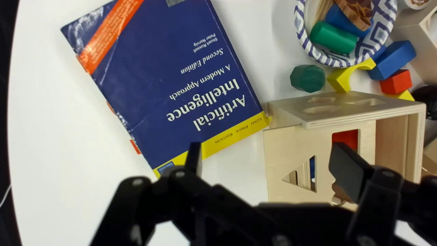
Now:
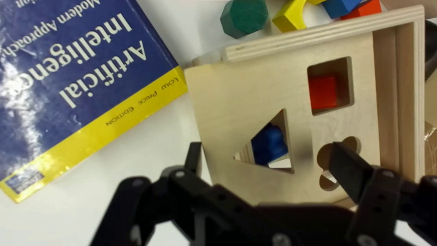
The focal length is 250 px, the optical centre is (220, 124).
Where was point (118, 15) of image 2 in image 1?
[233, 79]
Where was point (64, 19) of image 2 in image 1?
[203, 81]
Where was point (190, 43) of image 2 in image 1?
[267, 90]
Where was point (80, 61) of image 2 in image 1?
[207, 104]
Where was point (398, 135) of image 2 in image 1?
[403, 175]
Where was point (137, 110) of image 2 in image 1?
[234, 135]
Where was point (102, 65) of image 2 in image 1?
[219, 107]
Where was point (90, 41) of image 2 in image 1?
[215, 93]
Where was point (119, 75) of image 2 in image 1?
[227, 114]
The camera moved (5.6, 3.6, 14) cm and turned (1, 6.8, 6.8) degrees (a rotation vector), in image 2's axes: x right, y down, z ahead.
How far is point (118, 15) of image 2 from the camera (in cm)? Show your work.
Match in image 1: (233, 79)
Lens distortion: small
Without the rotation = (233, 79) rotated by (-1, -6.8, -6.8) degrees = (198, 84)
Shift in x = 198 - 118 = 80 px
Pixels from centre = 198 - 220 = -22 px
Depth = (focal length * move right - pixels from centre * move ahead) / shift = (250 * 5.6 - (-22) * 14) / 80 = (1400 - (-308)) / 80 = 1708 / 80 = 21.4 cm
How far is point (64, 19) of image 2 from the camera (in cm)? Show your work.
Match in image 1: (203, 81)
Lens distortion: small
Without the rotation = (203, 81) rotated by (-1, -6.8, -6.8) degrees = (168, 89)
Shift in x = 168 - 64 = 104 px
Pixels from centre = 168 - 220 = -52 px
Depth = (focal length * move right - pixels from centre * move ahead) / shift = (250 * 5.6 - (-52) * 14) / 104 = (1400 - (-728)) / 104 = 2128 / 104 = 20.5 cm
